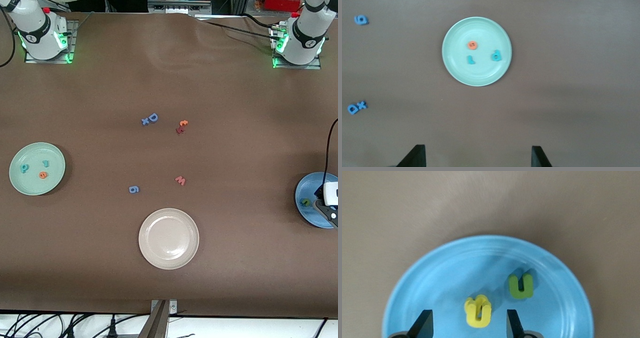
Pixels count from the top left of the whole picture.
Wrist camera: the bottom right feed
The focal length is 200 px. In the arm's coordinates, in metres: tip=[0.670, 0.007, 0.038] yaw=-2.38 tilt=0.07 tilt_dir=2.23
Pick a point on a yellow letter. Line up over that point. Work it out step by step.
Yellow letter: at (478, 311)
Going straight down, the gripper lands at: (471, 304)
Gap right in the image ≈ 0.006 m
Gap up in the image ≈ -0.008 m
Image right, in the arm's axes = (cos(yaw), sin(yaw)) = (cos(-2.38), sin(-2.38)) = (-0.724, -0.690)
Image up, in the arm's axes = (-sin(yaw), cos(yaw)) = (0.690, -0.724)
Move = gap right × image right + gap up × image up = 0.006 × (-0.724, -0.690) + (-0.008) × (0.690, -0.724) = (-0.010, 0.002) m
Target = tip + move = (0.670, 0.007) + (-0.010, 0.002) = (0.660, 0.009) m
Distance to move = √((-0.010)² + 0.002²) = 0.010 m
Already lined up (within 0.02 m)? 0.010 < 0.02, so yes
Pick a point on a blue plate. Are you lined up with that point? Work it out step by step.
Blue plate: at (418, 282)
Going straight down, the gripper lands at: (471, 304)
Gap right in the image ≈ -0.050 m
Gap up in the image ≈ 0.021 m
Image right, in the arm's axes = (cos(yaw), sin(yaw)) = (cos(-2.38), sin(-2.38)) = (-0.724, -0.690)
Image up, in the arm's axes = (-sin(yaw), cos(yaw)) = (0.690, -0.724)
Move = gap right × image right + gap up × image up = -0.050 × (-0.724, -0.690) + 0.021 × (0.690, -0.724) = (0.051, 0.019) m
Target = tip + move = (0.670, 0.007) + (0.051, 0.019) = (0.721, 0.026) m
Distance to move = √(0.051² + 0.019²) = 0.054 m
Lined up (within 0.02 m)? 0.054 ≥ 0.02, so no
